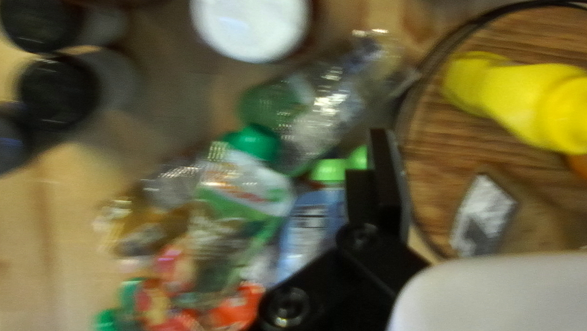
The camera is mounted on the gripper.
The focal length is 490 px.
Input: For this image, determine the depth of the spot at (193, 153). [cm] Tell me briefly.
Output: About 40.5 cm.
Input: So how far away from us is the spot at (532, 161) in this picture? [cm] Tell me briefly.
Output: 38.6 cm, roughly.
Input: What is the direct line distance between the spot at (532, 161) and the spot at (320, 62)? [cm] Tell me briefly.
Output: About 18.9 cm apart.
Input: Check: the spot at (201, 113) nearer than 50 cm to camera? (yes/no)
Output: yes
